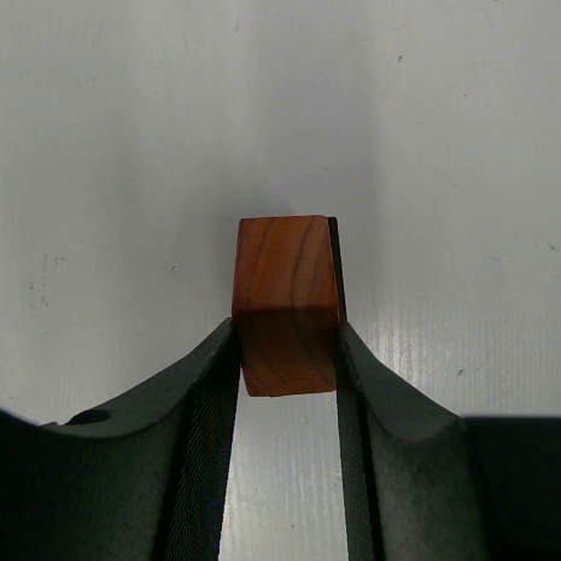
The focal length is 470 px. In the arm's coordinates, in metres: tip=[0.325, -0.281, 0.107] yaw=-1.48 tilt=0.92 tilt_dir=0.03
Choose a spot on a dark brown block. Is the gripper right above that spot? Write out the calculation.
Dark brown block: pixel (286, 294)
Where the gripper would land: (288, 330)
Offset right in the picture ≈ -0.001 m
Offset up in the picture ≈ 0.011 m
Picture right, in the arm's axes = (cos(yaw), sin(yaw)) = (cos(-1.48), sin(-1.48)) = (0.091, -0.996)
Picture up, in the arm's axes = (-sin(yaw), cos(yaw)) = (0.996, 0.091)
Move = offset right * picture right + offset up * picture up = -0.001 * (0.091, -0.996) + 0.011 * (0.996, 0.091) = (0.011, 0.002) m
Goal = tip + move = (0.325, -0.281) + (0.011, 0.002) = (0.336, -0.279) m
Length of the move = sqrt(0.011^2 + 0.002^2) = 0.011 m
Lined up (within 0.02 m)? 0.011 < 0.02, so yes
